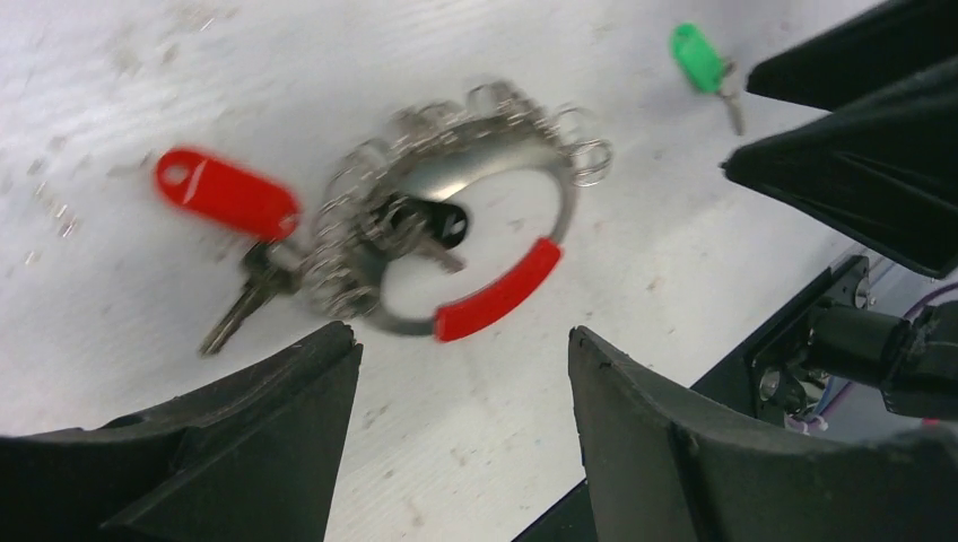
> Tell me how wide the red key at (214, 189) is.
2.0 centimeters.
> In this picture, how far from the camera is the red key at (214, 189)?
16.8 centimeters.
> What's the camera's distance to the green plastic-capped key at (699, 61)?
28.7 centimeters.
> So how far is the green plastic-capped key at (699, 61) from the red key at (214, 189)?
27.1 centimeters.
